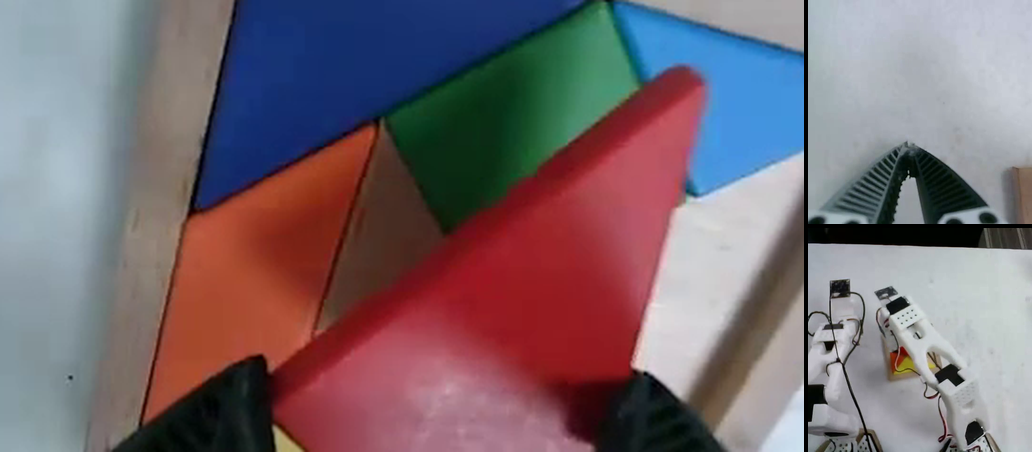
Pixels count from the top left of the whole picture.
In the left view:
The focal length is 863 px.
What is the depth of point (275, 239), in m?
0.161
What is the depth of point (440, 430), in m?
0.135
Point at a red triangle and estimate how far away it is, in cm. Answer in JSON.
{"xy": [496, 364], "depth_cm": 13.1}
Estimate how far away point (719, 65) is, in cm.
14.4
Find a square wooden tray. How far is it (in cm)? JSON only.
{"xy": [156, 220], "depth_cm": 16.0}
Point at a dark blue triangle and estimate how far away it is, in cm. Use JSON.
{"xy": [353, 29], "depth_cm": 14.4}
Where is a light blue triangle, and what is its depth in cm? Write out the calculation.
Pixel: (762, 98)
Endpoints: (726, 185), (766, 45)
Span in pixels = sqrt((766 - 726)**2 + (185 - 45)**2) = 146 px
Real span ~ 2.4 cm
Depth = focal length * real span / span in pixels = 863 * 2.4 / 146 = 14.2 cm
